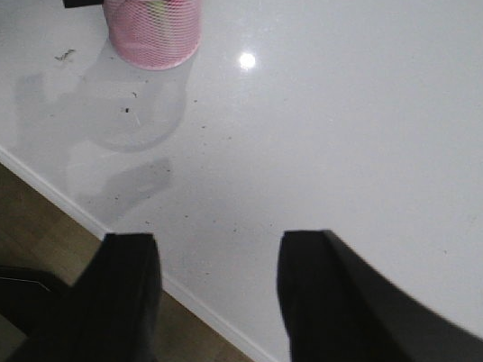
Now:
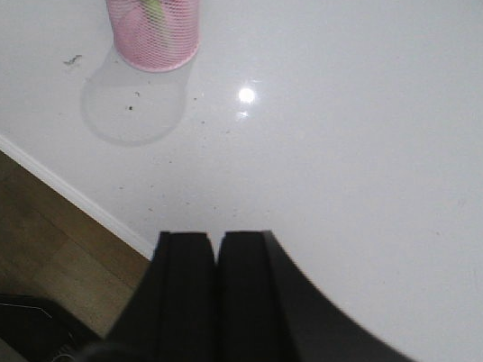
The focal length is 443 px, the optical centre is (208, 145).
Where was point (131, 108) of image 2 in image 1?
[127, 110]
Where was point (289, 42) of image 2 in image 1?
[297, 38]
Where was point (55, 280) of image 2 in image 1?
[53, 253]
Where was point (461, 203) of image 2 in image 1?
[471, 219]
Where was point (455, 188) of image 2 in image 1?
[465, 203]
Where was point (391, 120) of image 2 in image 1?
[402, 127]
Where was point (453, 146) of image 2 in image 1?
[466, 156]
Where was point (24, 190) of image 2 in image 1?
hidden
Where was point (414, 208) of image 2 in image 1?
[421, 224]
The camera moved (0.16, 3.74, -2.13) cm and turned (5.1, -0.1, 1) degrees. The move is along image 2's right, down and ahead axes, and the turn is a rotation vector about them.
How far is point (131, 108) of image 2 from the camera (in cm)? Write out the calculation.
Match in image 1: (127, 110)
Lens distortion: small
With the camera's turn undone = (127, 110) rotated by (-5.1, 0.1, -1) degrees = (128, 151)
Disparity in y = 151 - 108 = 43 px
Pixels from centre = 151 - 145 = 6 px
Depth = (focal length · move down - pixels from centre · move ahead) / disparity = (443 · 3.74 - 6 · (-2.13)) / 43 = (1656.82 - (-12.78)) / 43 = 1669.6 / 43 = 38.8 cm
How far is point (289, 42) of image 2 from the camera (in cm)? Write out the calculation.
Match in image 1: (297, 38)
Lens distortion: small
With the camera's turn undone = (297, 38) rotated by (-5.1, 0.1, -1) degrees = (295, 77)
Disparity in y = 77 - 42 = 35 px
Pixels from centre = 77 - 145 = -68 px
Depth = (focal length · move down - pixels from centre · move ahead) / disparity = (443 · 3.74 - (-68) · (-2.13)) / 35 = (1656.82 - 144.84) / 35 = 1511.98 / 35 = 43.2 cm
